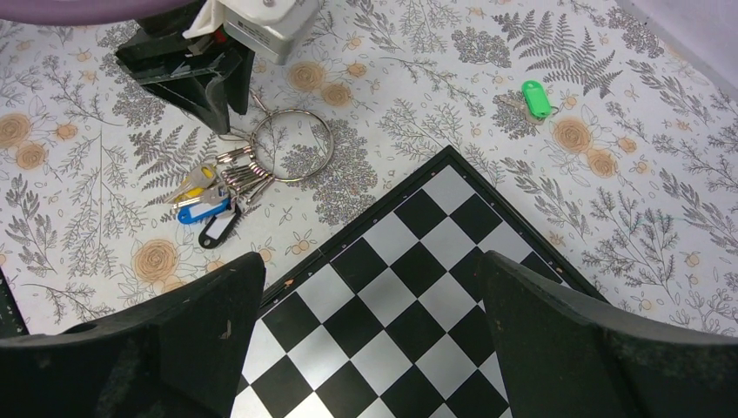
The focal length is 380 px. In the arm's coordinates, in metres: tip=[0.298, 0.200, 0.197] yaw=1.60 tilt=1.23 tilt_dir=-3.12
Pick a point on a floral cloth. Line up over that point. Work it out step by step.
Floral cloth: pixel (616, 176)
Spot straight below the gripper: (368, 307)
Offset right in the picture ≈ 0.250 m
Offset up in the picture ≈ 0.131 m
Picture right, in the arm's axes = (cos(yaw), sin(yaw)) = (cos(1.60), sin(1.60)) = (-0.029, 1.000)
Picture up, in the arm's axes = (-sin(yaw), cos(yaw)) = (-1.000, -0.029)
Move = offset right × picture right + offset up × picture up = 0.250 × (-0.029, 1.000) + 0.131 × (-1.000, -0.029) = (-0.138, 0.246) m
Goal = tip + move = (0.298, 0.200) + (-0.138, 0.246) = (0.160, 0.446) m
Length of the move = √((-0.138)² + 0.246²) = 0.282 m
Lined up to begin with (within 0.02 m)? 0.282 ≥ 0.02, so no
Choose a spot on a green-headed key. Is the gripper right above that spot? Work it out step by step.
Green-headed key: pixel (533, 91)
Spot straight below the gripper: (368, 307)
Offset right in the picture ≈ 0.177 m
Offset up in the picture ≈ 0.226 m
Picture right, in the arm's axes = (cos(yaw), sin(yaw)) = (cos(1.60), sin(1.60)) = (-0.029, 1.000)
Picture up, in the arm's axes = (-sin(yaw), cos(yaw)) = (-1.000, -0.029)
Move = offset right × picture right + offset up × picture up = 0.177 × (-0.029, 1.000) + 0.226 × (-1.000, -0.029) = (-0.231, 0.170) m
Goal = tip + move = (0.298, 0.200) + (-0.231, 0.170) = (0.067, 0.370) m
Length of the move = √((-0.231)² + 0.170²) = 0.287 m
Lined up (within 0.02 m)? 0.287 ≥ 0.02, so no
